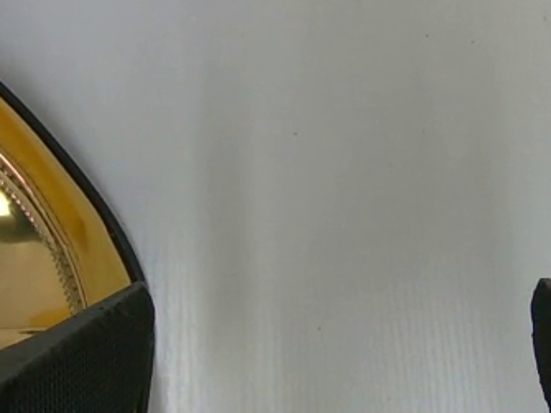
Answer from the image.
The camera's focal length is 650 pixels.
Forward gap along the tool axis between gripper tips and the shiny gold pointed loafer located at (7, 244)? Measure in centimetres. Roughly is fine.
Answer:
8 centimetres
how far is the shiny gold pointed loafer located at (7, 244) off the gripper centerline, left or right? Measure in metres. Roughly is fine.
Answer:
0.14 metres to the left
